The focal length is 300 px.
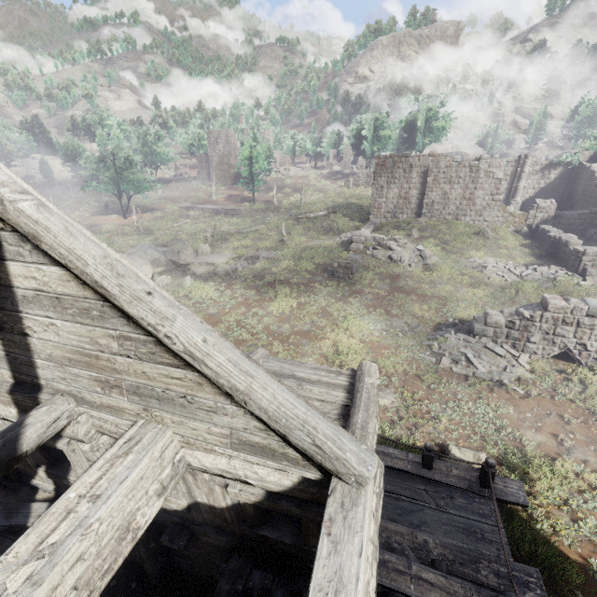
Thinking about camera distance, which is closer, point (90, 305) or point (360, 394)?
point (90, 305)

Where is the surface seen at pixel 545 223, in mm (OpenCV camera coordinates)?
(21736, -6615, 26297)

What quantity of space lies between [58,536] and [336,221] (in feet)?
104

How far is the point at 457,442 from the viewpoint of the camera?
9.16 m

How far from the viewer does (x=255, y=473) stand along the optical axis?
3707mm

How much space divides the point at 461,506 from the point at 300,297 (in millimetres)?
12287

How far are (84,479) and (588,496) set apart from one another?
10928 mm

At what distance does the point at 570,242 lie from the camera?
67.6ft

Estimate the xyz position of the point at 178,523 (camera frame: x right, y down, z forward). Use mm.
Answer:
(-2210, 4154, 5504)

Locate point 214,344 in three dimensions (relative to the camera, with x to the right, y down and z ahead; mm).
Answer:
(-851, 465, 3008)

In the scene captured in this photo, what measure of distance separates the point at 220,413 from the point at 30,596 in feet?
6.26

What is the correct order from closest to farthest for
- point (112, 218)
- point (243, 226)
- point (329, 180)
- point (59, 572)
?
point (59, 572), point (243, 226), point (112, 218), point (329, 180)

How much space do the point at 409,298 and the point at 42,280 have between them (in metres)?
16.4

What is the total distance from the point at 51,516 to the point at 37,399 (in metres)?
2.12

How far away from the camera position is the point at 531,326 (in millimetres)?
11883

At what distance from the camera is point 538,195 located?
3338cm

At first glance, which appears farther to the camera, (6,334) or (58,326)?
(6,334)

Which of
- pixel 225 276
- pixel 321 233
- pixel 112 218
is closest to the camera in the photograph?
pixel 225 276

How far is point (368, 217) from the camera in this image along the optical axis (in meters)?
34.4

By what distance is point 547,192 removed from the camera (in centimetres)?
3300

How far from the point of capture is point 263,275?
1944 centimetres

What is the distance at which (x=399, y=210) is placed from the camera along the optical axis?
1198 inches

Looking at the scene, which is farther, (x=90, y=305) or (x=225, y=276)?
(x=225, y=276)
